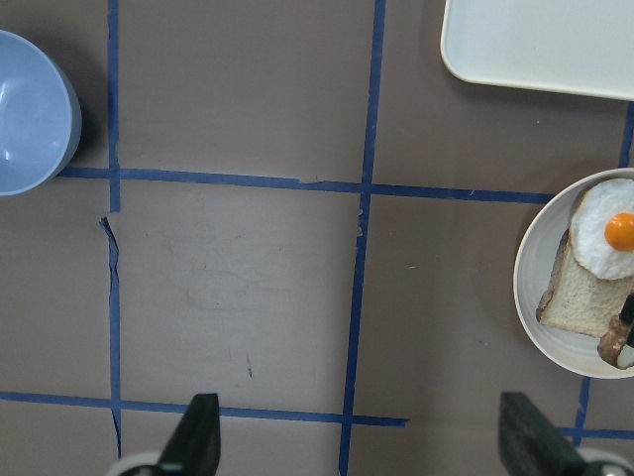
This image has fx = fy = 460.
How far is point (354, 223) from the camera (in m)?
0.441
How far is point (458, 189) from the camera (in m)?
0.435
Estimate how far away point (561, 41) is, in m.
0.411
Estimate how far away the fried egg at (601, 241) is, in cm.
41.2
